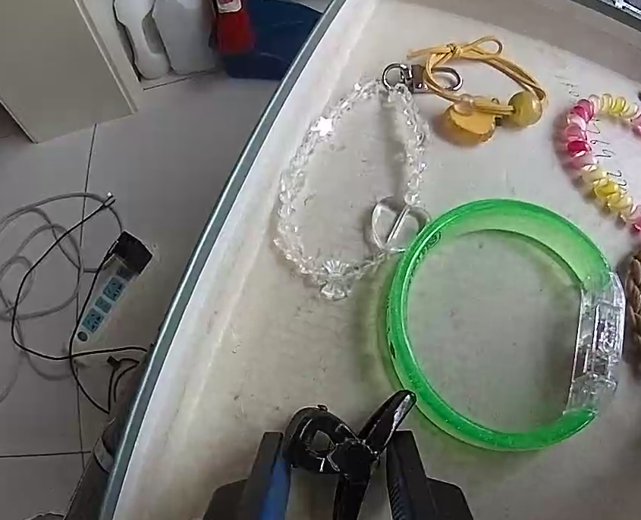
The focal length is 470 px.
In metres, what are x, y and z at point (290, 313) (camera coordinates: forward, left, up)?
(0.145, 0.009, -0.017)

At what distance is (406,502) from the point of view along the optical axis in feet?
0.282

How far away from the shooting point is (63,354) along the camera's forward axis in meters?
0.727

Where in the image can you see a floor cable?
(29, 278)

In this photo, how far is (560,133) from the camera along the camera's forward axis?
0.168 metres

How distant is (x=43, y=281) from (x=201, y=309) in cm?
82.6

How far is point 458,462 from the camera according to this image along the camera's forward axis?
12.3cm

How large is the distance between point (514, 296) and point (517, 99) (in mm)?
79

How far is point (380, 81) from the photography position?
0.178 metres

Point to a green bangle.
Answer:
[494, 324]

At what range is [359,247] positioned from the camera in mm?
152

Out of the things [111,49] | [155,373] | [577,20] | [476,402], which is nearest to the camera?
[155,373]

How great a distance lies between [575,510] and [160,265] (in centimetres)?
75.5

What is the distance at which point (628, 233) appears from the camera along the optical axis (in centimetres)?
14.9

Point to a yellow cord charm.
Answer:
(475, 92)

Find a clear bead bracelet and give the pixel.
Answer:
(350,186)

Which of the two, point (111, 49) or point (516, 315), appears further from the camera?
point (111, 49)

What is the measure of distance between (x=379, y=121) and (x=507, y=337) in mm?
92

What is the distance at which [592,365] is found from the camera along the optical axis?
128 mm

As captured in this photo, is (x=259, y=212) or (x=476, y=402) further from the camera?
(x=259, y=212)

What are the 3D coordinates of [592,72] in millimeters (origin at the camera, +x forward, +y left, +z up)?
(185, -127, 95)
